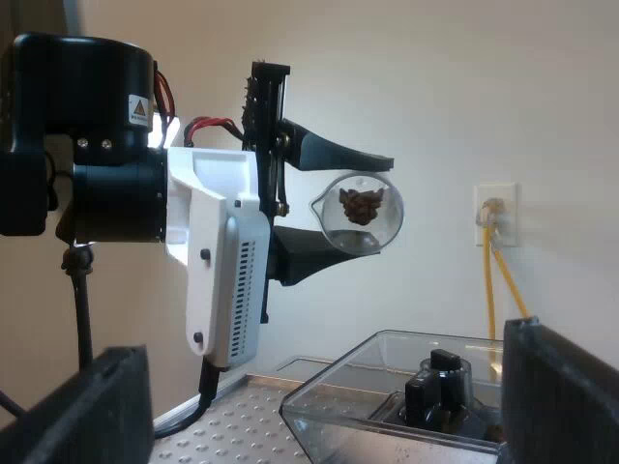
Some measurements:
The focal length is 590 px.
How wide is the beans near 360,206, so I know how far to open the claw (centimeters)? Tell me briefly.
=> The span of the beans near 360,206 from edge to edge is 2.4 cm.
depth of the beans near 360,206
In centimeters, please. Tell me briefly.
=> Relative to the camera, the beans near 360,206 sits at a depth of 39.2 cm.
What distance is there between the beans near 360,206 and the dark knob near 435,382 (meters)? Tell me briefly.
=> The 3D distance between the beans near 360,206 and the dark knob near 435,382 comes to 0.122 m.
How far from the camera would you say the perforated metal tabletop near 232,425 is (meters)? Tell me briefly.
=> The depth of the perforated metal tabletop near 232,425 is 0.459 m.
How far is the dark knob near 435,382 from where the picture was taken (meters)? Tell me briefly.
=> Measured from the camera, the dark knob near 435,382 is 0.371 m away.
